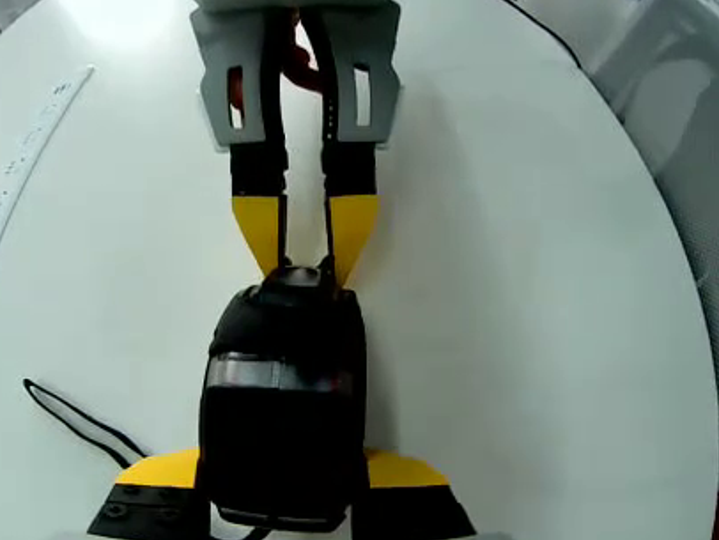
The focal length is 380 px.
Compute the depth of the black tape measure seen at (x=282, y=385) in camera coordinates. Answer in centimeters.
The depth is 8.4 centimeters.
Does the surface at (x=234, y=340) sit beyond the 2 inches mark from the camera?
Yes
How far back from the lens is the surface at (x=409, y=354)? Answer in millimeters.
About 177 millimeters from the camera.
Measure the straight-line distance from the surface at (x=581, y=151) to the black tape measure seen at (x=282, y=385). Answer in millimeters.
Somewhere around 300 millimeters.
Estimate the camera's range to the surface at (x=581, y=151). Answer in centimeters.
Roughly 26.2 centimeters.
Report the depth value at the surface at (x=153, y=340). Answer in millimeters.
Looks like 169 millimeters.
